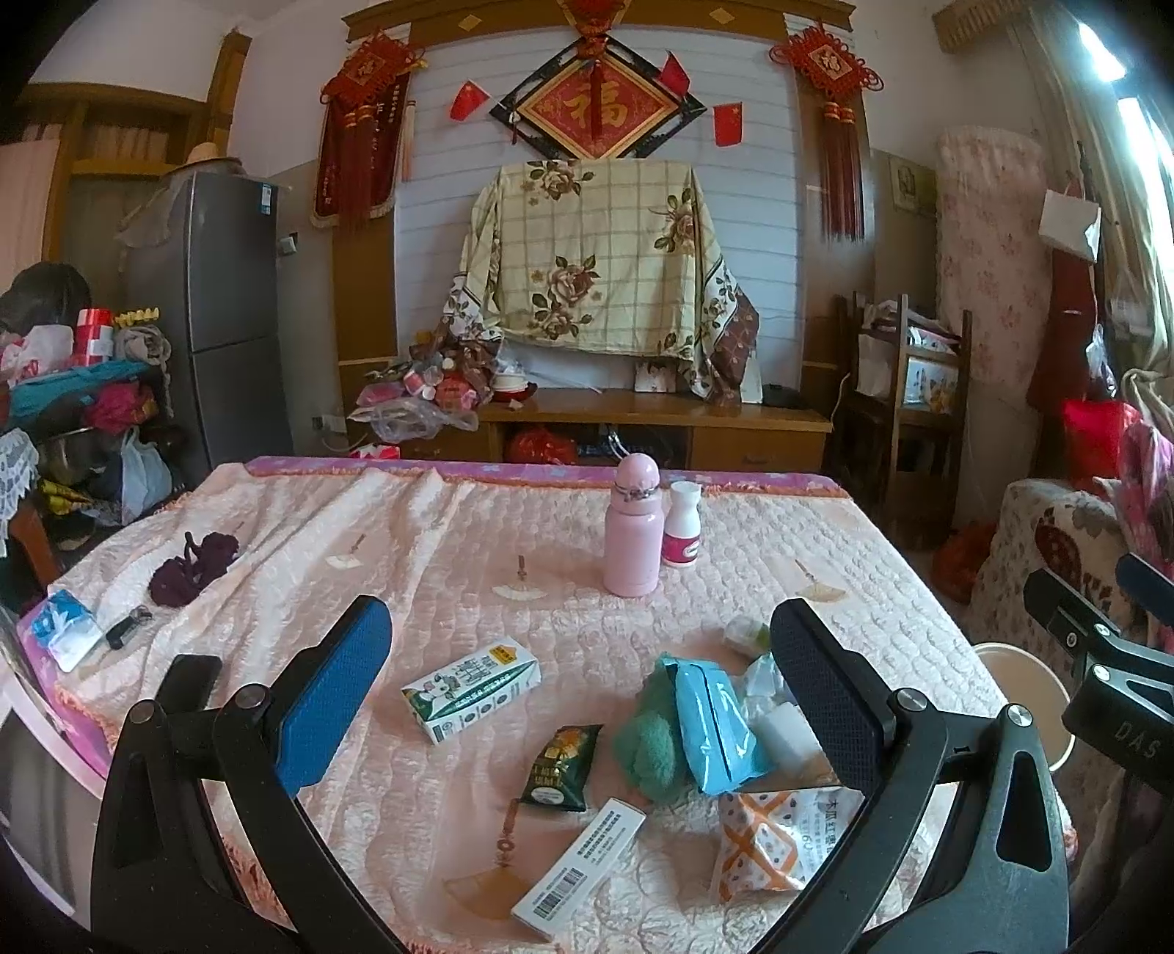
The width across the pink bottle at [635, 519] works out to 6.5 cm.
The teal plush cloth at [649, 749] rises 5.9 cm from the table.
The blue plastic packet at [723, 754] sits 27.3 cm from the camera.
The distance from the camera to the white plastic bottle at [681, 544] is 57.4 cm.
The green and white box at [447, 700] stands 3.8 cm high.
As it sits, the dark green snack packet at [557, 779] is 2.6 cm tall.
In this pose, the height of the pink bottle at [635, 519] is 15.7 cm.
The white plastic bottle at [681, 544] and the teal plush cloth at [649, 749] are 32.6 cm apart.
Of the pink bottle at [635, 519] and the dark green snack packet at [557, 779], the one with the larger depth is the pink bottle.
